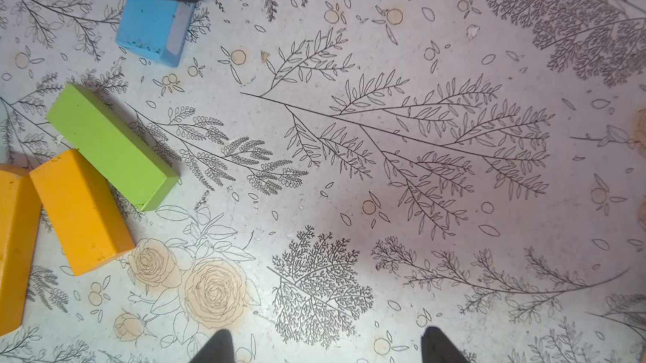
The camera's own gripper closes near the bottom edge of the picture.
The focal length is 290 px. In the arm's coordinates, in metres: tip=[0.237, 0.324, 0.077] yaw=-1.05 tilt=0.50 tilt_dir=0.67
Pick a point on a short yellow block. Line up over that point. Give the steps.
Short yellow block: pixel (72, 187)
Where the gripper would land: (337, 286)
Error right in the picture: about -0.145 m
Error up in the picture: about 0.049 m
Picture right, in the arm's axes = (cos(yaw), sin(yaw)) = (cos(-1.05), sin(-1.05)) = (0.498, -0.867)
Picture up, in the arm's axes = (-sin(yaw), cos(yaw)) = (0.867, 0.498)
Move = error right * picture right + error up * picture up = -0.145 * (0.498, -0.867) + 0.049 * (0.867, 0.498) = (-0.030, 0.150) m
New position = tip + move = (0.237, 0.324) + (-0.030, 0.150) = (0.207, 0.474) m
Distance to move = sqrt((-0.030)^2 + 0.150^2) = 0.153 m
Already lined up (within 0.02 m)? 0.153 >= 0.02, so no
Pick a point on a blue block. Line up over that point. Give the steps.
Blue block: pixel (151, 35)
Where the gripper would land: (337, 286)
Error right in the picture: about -0.098 m
Error up in the picture: about 0.125 m
Picture right, in the arm's axes = (cos(yaw), sin(yaw)) = (cos(-1.05), sin(-1.05)) = (0.498, -0.867)
Picture up, in the arm's axes = (-sin(yaw), cos(yaw)) = (0.867, 0.498)
Move = error right * picture right + error up * picture up = -0.098 * (0.498, -0.867) + 0.125 * (0.867, 0.498) = (0.060, 0.147) m
New position = tip + move = (0.237, 0.324) + (0.060, 0.147) = (0.297, 0.471) m
Distance to move = sqrt(0.060^2 + 0.147^2) = 0.159 m
Already lined up (within 0.02 m)? 0.159 >= 0.02, so no
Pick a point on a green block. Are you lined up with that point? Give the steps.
Green block: pixel (142, 176)
Where the gripper would land: (337, 286)
Error right in the picture: about -0.105 m
Error up in the picture: about 0.056 m
Picture right, in the arm's axes = (cos(yaw), sin(yaw)) = (cos(-1.05), sin(-1.05)) = (0.498, -0.867)
Picture up, in the arm's axes = (-sin(yaw), cos(yaw)) = (0.867, 0.498)
Move = error right * picture right + error up * picture up = -0.105 * (0.498, -0.867) + 0.056 * (0.867, 0.498) = (-0.004, 0.119) m
New position = tip + move = (0.237, 0.324) + (-0.004, 0.119) = (0.233, 0.443) m
Distance to move = sqrt((-0.004)^2 + 0.119^2) = 0.119 m
Lined up (within 0.02 m)? 0.119 >= 0.02, so no
